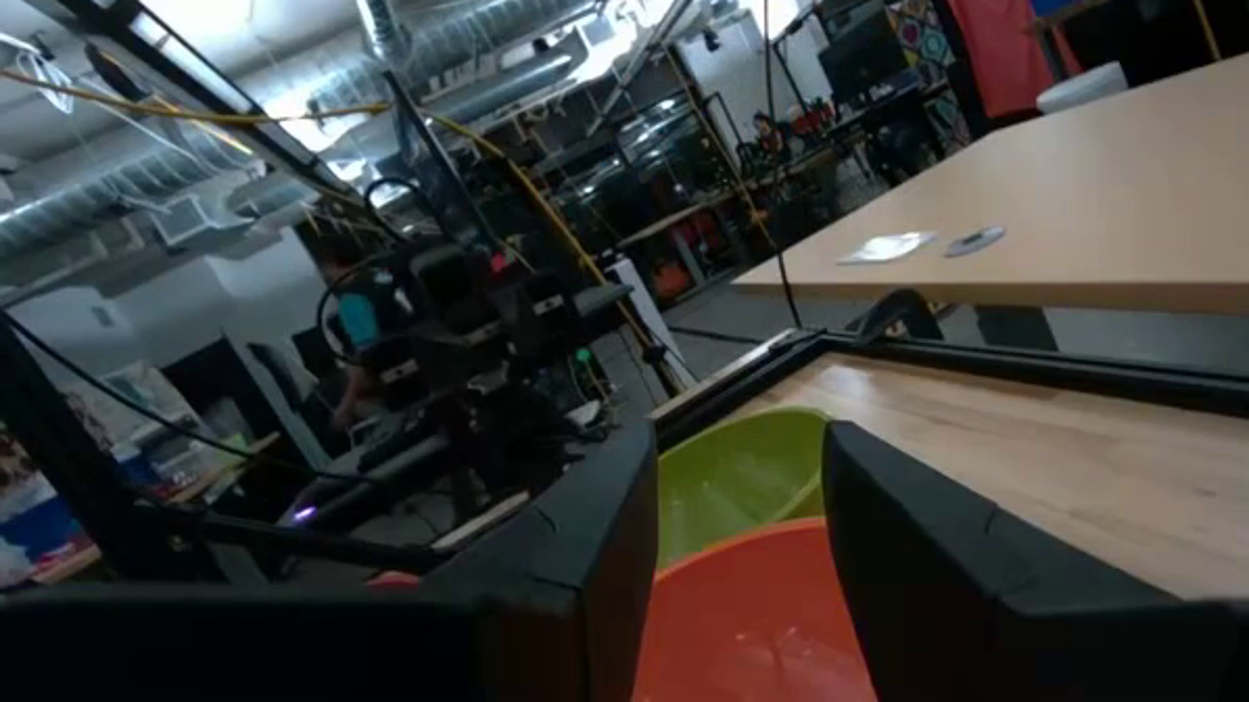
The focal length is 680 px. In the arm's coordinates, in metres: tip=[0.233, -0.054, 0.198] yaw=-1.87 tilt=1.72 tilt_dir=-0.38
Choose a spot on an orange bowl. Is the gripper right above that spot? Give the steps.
Orange bowl: pixel (748, 629)
Where the gripper would land: below the image
Gap right in the image ≈ -0.056 m
Gap up in the image ≈ 0.192 m
Image right, in the arm's axes = (cos(yaw), sin(yaw)) = (cos(-1.87), sin(-1.87)) = (-0.295, -0.956)
Image up, in the arm's axes = (-sin(yaw), cos(yaw)) = (0.956, -0.295)
Move = gap right × image right + gap up × image up = -0.056 × (-0.295, -0.956) + 0.192 × (0.956, -0.295) = (0.200, -0.003) m
Target = tip + move = (0.233, -0.054) + (0.200, -0.003) = (0.433, -0.057) m
Distance to move = √(0.200² + (-0.003)²) = 0.200 m
Lined up (within 0.02 m)? 0.200 ≥ 0.02, so no
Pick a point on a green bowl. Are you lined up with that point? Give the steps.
Green bowl: pixel (740, 473)
Where the gripper would land: below the image
Gap right in the image ≈ -0.041 m
Gap up in the image ≈ 0.364 m
Image right, in the arm's axes = (cos(yaw), sin(yaw)) = (cos(-1.87), sin(-1.87)) = (-0.295, -0.956)
Image up, in the arm's axes = (-sin(yaw), cos(yaw)) = (0.956, -0.295)
Move = gap right × image right + gap up × image up = -0.041 × (-0.295, -0.956) + 0.364 × (0.956, -0.295) = (0.360, -0.068) m
Target = tip + move = (0.233, -0.054) + (0.360, -0.068) = (0.593, -0.122) m
Distance to move = √(0.360² + (-0.068)²) = 0.366 m
Lined up (within 0.02 m)? 0.366 ≥ 0.02, so no
